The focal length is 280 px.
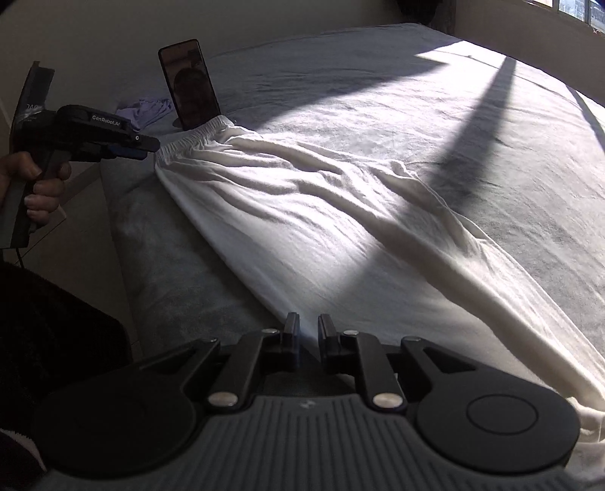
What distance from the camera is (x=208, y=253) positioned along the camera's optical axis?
0.23 meters

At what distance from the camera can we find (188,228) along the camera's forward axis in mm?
252

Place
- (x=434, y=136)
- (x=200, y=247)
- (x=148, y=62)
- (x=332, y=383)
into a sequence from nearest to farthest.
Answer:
(x=332, y=383) → (x=200, y=247) → (x=434, y=136) → (x=148, y=62)

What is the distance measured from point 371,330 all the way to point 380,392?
11.7 centimetres

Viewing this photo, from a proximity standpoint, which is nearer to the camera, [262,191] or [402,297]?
[402,297]

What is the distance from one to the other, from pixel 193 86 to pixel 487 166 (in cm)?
47.0

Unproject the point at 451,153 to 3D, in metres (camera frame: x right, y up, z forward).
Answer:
(0.179, 0.119, 0.297)

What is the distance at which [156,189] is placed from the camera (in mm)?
304

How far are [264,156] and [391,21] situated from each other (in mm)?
2401

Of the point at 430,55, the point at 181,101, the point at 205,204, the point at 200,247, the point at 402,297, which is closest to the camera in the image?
the point at 402,297

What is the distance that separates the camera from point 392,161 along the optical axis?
0.27 meters

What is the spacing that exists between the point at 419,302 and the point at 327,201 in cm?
12.4

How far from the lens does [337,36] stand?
0.89 metres

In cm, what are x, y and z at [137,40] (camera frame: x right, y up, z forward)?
(-83.5, 105.3, 91.0)

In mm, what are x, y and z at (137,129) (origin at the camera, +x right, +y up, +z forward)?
(-325, 235, 437)

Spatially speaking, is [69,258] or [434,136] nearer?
[434,136]

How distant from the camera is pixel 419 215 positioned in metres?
0.23

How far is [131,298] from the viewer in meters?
0.21

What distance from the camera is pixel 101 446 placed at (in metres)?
0.03

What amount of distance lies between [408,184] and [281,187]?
0.400 ft

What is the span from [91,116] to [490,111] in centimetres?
60.1

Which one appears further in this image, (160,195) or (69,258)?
(69,258)

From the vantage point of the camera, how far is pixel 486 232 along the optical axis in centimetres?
22.0
